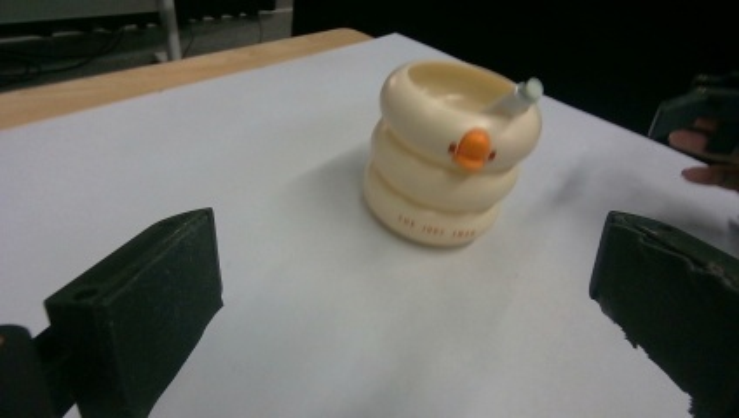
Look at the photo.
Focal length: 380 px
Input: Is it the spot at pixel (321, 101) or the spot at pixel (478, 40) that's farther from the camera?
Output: The spot at pixel (478, 40).
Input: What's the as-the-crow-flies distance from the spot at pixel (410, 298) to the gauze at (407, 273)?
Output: No gauze visible.
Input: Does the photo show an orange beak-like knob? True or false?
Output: True.
